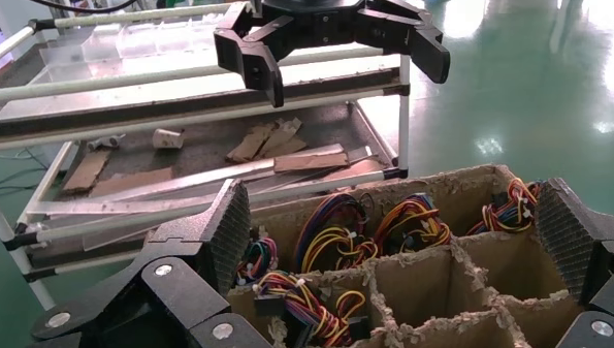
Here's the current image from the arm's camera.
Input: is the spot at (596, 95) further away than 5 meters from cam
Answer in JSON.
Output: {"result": false}
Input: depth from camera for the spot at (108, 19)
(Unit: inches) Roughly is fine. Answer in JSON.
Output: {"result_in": 62}
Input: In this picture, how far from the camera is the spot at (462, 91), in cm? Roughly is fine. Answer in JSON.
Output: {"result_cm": 309}
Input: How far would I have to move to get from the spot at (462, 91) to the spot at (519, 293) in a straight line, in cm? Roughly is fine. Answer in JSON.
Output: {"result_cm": 286}
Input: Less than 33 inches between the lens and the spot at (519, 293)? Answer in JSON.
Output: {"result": true}
